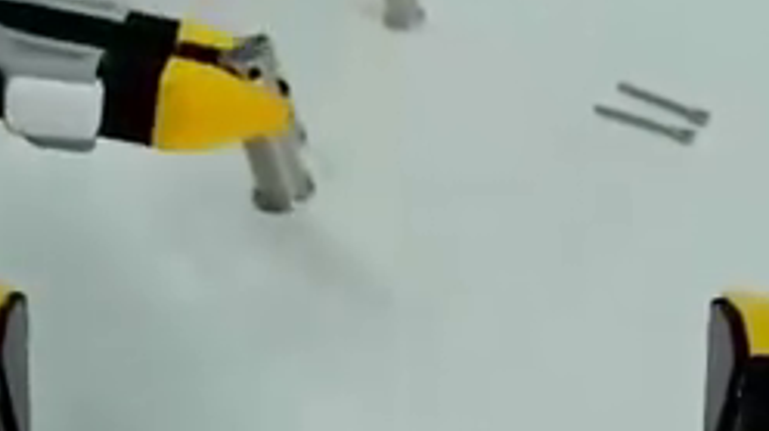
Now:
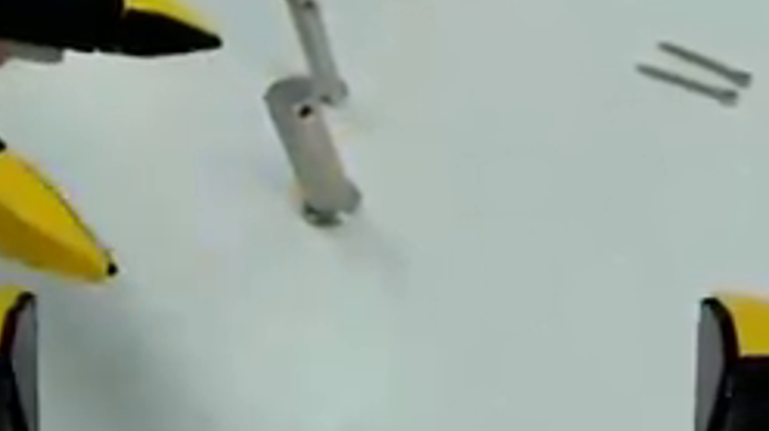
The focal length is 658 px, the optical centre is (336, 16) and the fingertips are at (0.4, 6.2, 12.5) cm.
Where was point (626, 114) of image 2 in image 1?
[585, 154]
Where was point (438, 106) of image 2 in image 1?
[399, 151]
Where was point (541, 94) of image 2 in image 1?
[499, 136]
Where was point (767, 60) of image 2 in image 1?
[725, 93]
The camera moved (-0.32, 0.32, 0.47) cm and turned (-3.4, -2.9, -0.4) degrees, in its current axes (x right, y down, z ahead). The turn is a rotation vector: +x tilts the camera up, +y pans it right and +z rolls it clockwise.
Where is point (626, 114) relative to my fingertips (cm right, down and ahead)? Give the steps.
In image 1: (585, 154)
Lens distortion: too large to triangulate
Estimated depth ~ 27.0 cm
Right of the camera ~ 12.9 cm
Down from the camera ~ 4.4 cm
From the fingertips = (right, down, depth) - fingertips = (12.9, 4.4, 27.0) - (0.4, 6.2, 12.5) = (12.5, -1.8, 14.5) cm
Would the fingertips close on that exact spot? no
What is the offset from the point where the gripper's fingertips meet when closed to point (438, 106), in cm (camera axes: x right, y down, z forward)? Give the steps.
In image 1: (399, 151)
Lens distortion: small
Corrected for the turn = (399, 151) rotated by (3.4, 2.9, 0.4) degrees = (431, 112)
Shift in x = 431 - 438 = -7 px, too small to triangulate
Estimated depth ~ 31.2 cm
Right of the camera = (x - centre x) * depth / focal length = (438 - 336) * 31.2 / 658 = 4.8 cm
Down from the camera = (y - centre y) * depth / focal length = (106 - 16) * 31.2 / 658 = 4.3 cm
From the fingertips = (right, down, depth) - fingertips = (4.8, 4.3, 31.2) - (0.4, 6.2, 12.5) = (4.4, -1.9, 18.7) cm
Would the fingertips close on that exact spot? no
